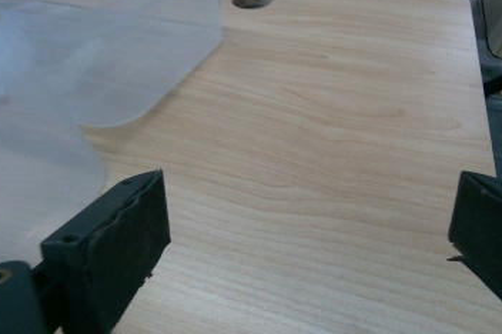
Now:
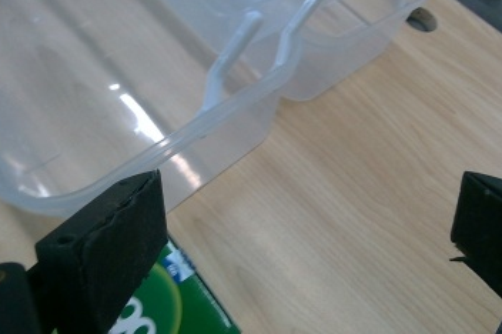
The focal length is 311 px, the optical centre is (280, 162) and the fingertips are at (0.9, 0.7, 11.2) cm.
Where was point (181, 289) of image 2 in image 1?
out of view
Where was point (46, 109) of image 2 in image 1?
out of view
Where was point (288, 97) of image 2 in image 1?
[103, 125]
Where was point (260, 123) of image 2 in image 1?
[86, 171]
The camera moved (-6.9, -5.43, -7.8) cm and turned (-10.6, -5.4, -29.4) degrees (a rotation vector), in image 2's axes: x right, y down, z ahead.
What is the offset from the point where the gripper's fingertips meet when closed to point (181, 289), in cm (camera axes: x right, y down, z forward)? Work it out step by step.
Match in image 1: out of view, so can't triangulate
Depth by eye ~ 15.1 cm
Right of the camera = (x - centre x) * depth / focal length = (181 - 280) * 15.1 / 311 = -4.8 cm
Down from the camera = (y - centre y) * depth / focal length = (289 - 162) * 15.1 / 311 = 6.2 cm
From the fingertips = (right, down, depth) - fingertips = (-4.8, 6.2, 15.1) - (0.9, 0.7, 11.2) = (-5.7, 5.5, 3.9) cm
Is that point where the fingertips would close? no
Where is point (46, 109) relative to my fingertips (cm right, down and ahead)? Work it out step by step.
Match in image 1: out of view, so can't triangulate
Depth by eye ~ 26.7 cm
Right of the camera ~ -20.3 cm
Down from the camera ~ -4.6 cm
From the fingertips = (right, down, depth) - fingertips = (-20.3, -4.6, 26.7) - (0.9, 0.7, 11.2) = (-21.2, -5.3, 15.5) cm
Is that point where the fingertips would close? no
